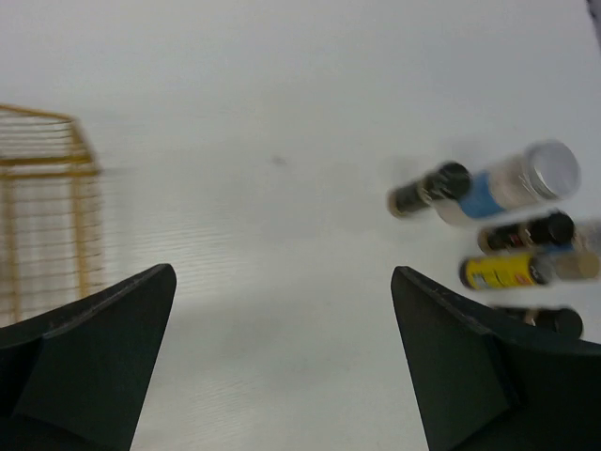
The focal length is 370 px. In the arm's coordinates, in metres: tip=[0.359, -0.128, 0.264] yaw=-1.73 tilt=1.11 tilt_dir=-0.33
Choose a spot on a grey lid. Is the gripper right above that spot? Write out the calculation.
Grey lid: at (554, 169)
Spot straight below the gripper: (214, 293)
Gap right in the picture ≈ 0.296 m
Gap up in the picture ≈ 0.117 m
Picture right, in the arm's axes = (cos(yaw), sin(yaw)) = (cos(-1.73), sin(-1.73)) = (-0.159, -0.987)
Picture up, in the arm's axes = (-sin(yaw), cos(yaw)) = (0.987, -0.159)
Move = gap right × picture right + gap up × picture up = 0.296 × (-0.159, -0.987) + 0.117 × (0.987, -0.159) = (0.068, -0.311) m
New position = tip + move = (0.359, -0.128) + (0.068, -0.311) = (0.427, -0.439) m
Length of the move = √(0.068² + (-0.311)²) = 0.318 m
Lined up (within 0.02 m)? 0.318 ≥ 0.02, so no
